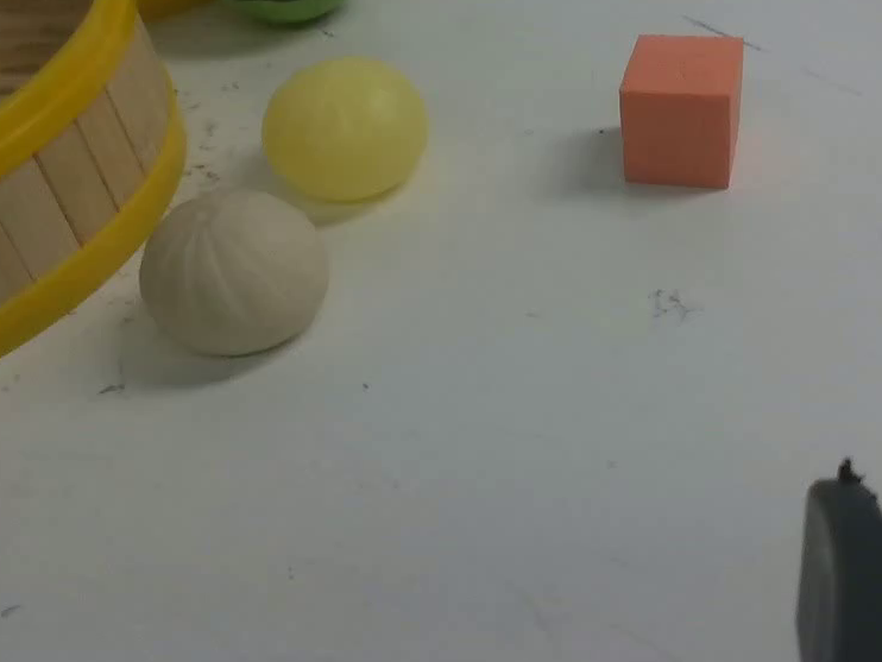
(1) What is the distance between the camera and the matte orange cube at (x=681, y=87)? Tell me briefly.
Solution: From the viewpoint of this photo, the matte orange cube at (x=681, y=87) is 32.8 cm away.
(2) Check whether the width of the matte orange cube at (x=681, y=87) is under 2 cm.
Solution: no
